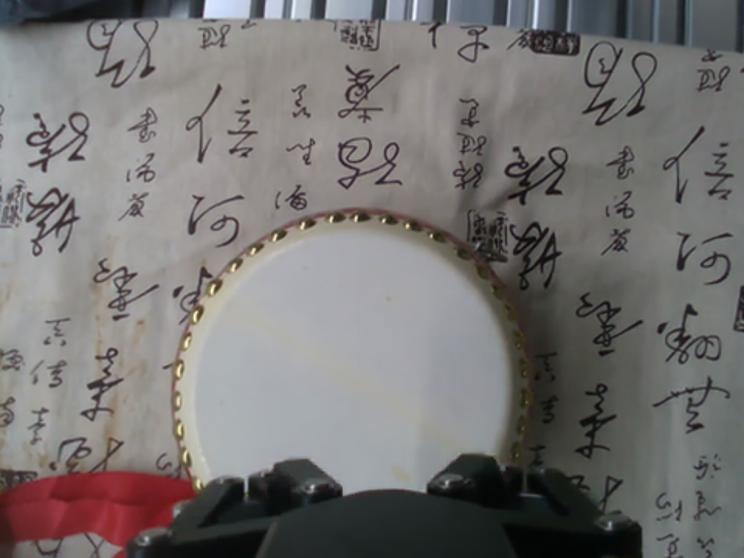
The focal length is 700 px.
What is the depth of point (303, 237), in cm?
31.4
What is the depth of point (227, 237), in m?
0.42
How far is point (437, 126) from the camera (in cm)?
42.3
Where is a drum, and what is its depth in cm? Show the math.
Pixel: (352, 366)
Edge pixels: (179, 351), (524, 351)
Span in pixels = 524 − 179 = 345 px
Physical span ≈ 15.3 cm
Depth = focal length × physical span ÷ span in pixels = 700 × 15.3 ÷ 345 = 31.0 cm
